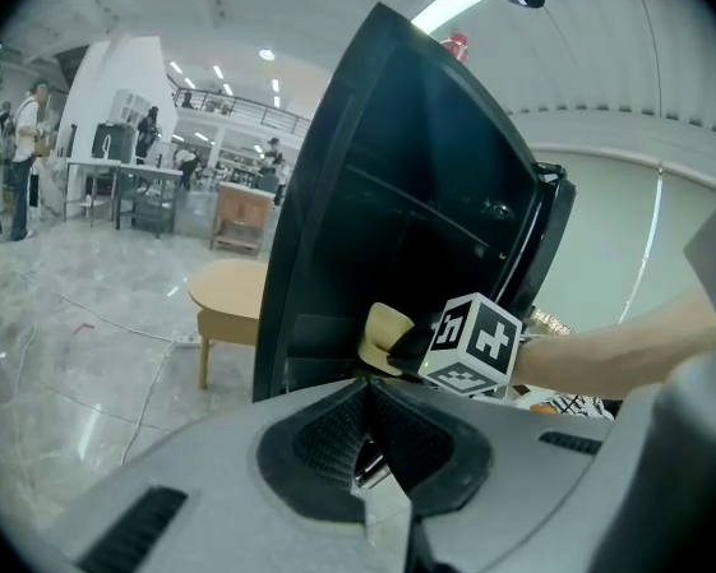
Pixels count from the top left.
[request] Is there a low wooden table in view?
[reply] yep
